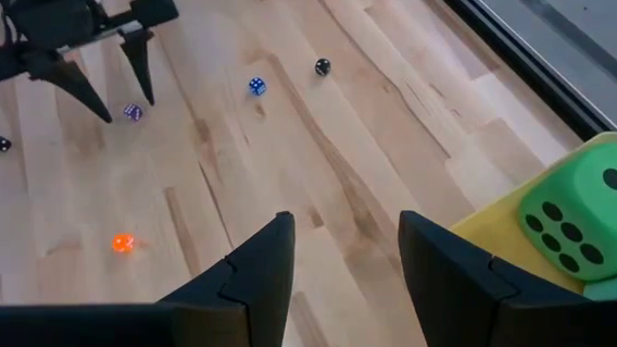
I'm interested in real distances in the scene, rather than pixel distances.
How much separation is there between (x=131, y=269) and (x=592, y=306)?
0.362 meters

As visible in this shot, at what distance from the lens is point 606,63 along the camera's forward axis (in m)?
1.425

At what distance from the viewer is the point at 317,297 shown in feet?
1.007

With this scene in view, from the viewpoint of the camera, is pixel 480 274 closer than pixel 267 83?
Yes

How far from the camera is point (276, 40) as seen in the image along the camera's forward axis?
44.4cm

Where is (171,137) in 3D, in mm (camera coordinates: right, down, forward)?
(-151, -40, 395)

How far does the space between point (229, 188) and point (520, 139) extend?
301mm

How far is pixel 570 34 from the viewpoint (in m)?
1.509

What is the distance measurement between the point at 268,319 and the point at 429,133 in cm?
33.0

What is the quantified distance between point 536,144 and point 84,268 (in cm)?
45.8

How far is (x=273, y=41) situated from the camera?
1.456 feet

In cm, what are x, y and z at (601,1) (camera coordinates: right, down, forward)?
(135.4, -79.3, 157.0)

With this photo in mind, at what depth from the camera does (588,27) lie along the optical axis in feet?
4.977

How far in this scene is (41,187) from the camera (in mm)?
382

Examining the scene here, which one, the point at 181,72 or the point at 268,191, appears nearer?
the point at 268,191

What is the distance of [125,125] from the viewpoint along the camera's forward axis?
408mm

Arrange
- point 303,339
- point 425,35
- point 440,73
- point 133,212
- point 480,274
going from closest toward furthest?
point 480,274, point 303,339, point 133,212, point 440,73, point 425,35

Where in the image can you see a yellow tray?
(496, 234)
